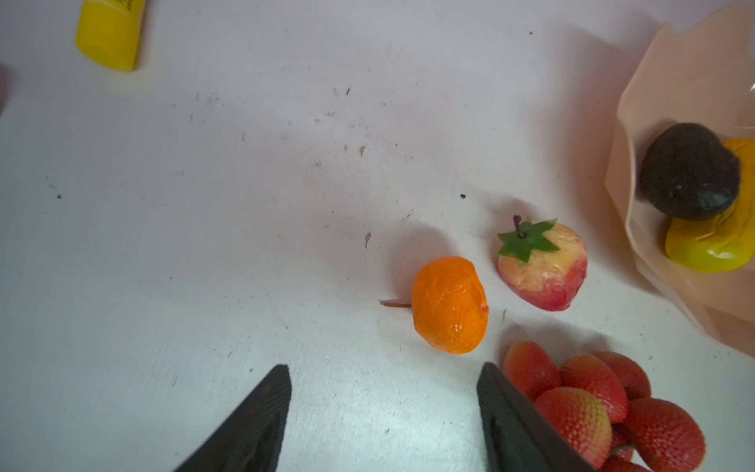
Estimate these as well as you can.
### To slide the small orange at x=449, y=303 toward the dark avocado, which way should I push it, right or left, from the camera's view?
right

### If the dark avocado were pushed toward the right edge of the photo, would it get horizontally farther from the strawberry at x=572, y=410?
yes

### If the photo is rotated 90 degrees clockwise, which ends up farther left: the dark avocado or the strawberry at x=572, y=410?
the strawberry

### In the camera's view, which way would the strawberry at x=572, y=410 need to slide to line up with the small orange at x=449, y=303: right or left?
left

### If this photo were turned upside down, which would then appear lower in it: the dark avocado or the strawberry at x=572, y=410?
the dark avocado

